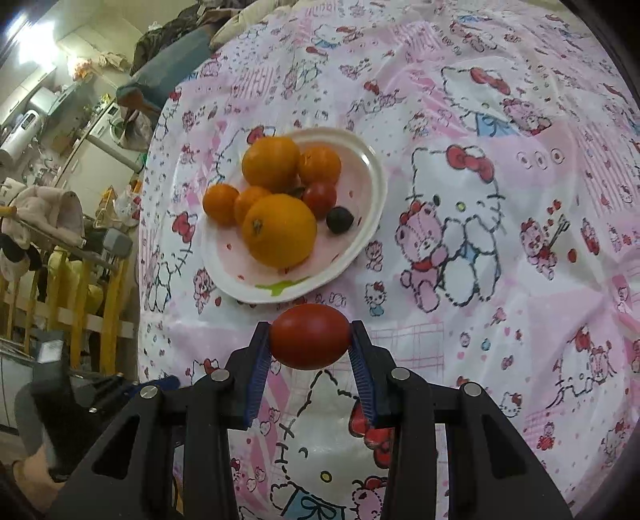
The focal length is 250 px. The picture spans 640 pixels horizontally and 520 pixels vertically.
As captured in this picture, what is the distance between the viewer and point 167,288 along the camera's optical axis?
260 millimetres

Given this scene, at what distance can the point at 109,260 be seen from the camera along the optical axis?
1459mm

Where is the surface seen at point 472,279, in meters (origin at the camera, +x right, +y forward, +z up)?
(0.110, 0.142, -0.009)

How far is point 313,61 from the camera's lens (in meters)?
0.29

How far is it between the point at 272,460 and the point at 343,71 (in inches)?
18.52

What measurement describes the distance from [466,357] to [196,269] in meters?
0.27

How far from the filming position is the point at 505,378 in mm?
107

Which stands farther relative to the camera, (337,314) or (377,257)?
(377,257)

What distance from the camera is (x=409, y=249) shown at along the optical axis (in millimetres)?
168

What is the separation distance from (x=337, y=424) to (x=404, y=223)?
0.514 ft

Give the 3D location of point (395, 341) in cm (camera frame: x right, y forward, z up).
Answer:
(5.8, 15.6, -5.1)

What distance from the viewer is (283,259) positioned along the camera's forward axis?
0.20 metres

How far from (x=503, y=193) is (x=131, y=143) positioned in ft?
3.13

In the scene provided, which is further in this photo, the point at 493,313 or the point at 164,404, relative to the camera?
the point at 493,313

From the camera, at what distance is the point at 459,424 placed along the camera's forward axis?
5.4 cm

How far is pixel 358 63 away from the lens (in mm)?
284

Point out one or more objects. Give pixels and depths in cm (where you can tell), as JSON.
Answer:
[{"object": "yellow wooden rail", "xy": [86, 292]}, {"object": "red tomato", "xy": [310, 336], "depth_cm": 10.3}, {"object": "small red fruit", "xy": [319, 198], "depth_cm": 21.0}, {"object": "washing machine", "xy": [105, 132]}, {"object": "white plate", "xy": [360, 248], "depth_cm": 17.0}]

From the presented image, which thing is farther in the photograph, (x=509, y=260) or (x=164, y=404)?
(x=509, y=260)
